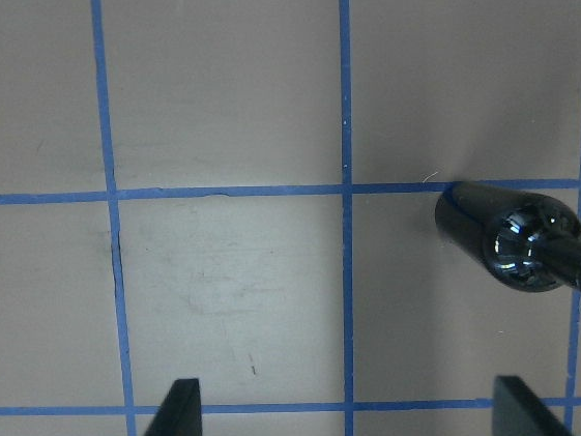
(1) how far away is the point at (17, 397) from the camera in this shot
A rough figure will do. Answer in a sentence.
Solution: The depth is 54 centimetres.
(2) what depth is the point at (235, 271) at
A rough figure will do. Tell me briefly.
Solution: Depth: 51 centimetres.
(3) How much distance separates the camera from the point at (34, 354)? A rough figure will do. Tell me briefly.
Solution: 53 centimetres or so.
